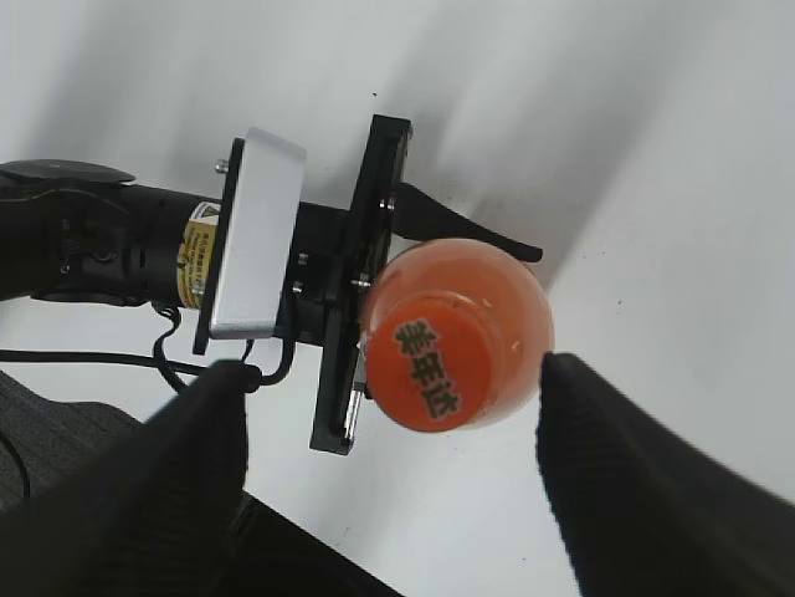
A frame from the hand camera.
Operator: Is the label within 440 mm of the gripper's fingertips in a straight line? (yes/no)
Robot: Yes.
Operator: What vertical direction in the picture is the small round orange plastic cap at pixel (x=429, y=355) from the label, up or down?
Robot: down
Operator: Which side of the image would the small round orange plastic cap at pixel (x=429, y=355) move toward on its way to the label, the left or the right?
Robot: left
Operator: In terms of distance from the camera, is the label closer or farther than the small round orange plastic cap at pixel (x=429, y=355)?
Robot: farther
